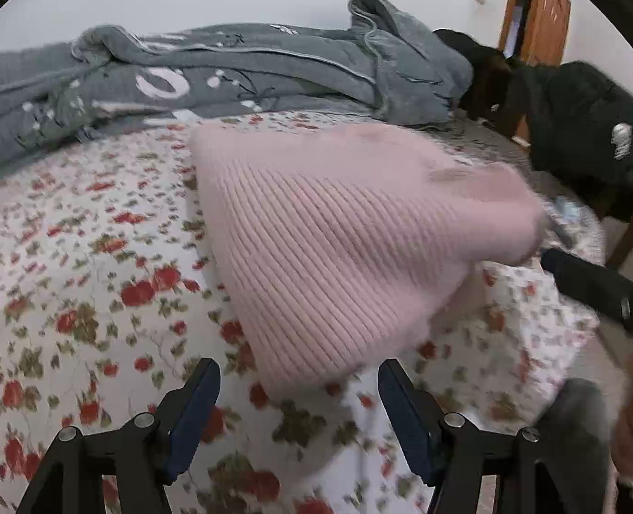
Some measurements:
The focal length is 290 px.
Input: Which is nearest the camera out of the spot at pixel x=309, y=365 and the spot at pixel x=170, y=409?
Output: the spot at pixel x=170, y=409
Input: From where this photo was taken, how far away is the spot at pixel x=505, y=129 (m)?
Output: 0.648 m
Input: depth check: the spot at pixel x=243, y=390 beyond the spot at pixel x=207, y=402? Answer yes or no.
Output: yes
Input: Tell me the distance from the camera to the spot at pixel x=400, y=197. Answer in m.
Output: 0.121 m
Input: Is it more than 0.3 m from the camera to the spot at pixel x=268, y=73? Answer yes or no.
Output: yes
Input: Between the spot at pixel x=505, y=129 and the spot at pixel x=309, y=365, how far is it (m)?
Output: 0.893 m
